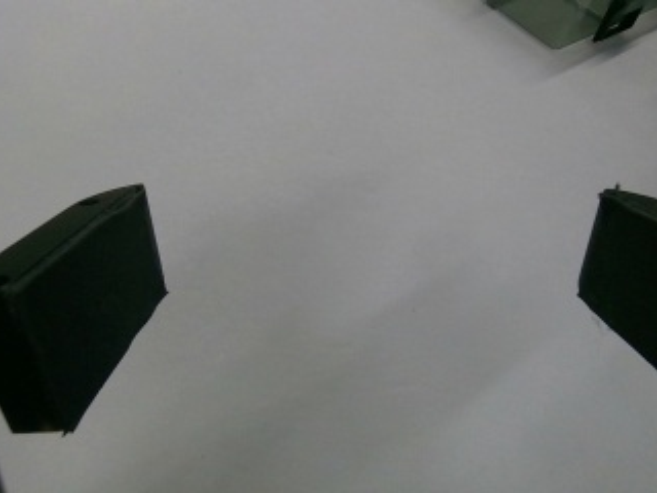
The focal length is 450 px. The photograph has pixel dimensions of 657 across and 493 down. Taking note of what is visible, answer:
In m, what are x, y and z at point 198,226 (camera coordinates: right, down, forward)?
(-0.055, -0.008, 0.189)

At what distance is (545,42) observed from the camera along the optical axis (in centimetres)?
25.4

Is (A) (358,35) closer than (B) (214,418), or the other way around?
(B) (214,418)

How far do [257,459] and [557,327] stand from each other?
0.12 m

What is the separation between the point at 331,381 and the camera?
0.15 m

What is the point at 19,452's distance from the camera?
0.14 meters

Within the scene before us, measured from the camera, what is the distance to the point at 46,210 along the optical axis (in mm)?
194

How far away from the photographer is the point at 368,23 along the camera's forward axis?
268 mm

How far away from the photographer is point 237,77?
242 mm

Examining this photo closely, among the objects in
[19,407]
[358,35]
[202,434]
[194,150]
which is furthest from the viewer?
[358,35]

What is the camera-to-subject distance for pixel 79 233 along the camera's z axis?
0.230 feet

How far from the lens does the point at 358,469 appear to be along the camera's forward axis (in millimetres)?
139

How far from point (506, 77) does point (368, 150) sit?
0.10 meters

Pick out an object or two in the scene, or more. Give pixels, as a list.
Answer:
- box (563, 17)

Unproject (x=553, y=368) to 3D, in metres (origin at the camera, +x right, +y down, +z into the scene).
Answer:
(0.080, 0.043, 0.155)

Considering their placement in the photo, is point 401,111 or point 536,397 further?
point 401,111

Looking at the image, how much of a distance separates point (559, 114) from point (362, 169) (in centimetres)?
10.9

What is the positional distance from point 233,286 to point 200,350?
0.03m
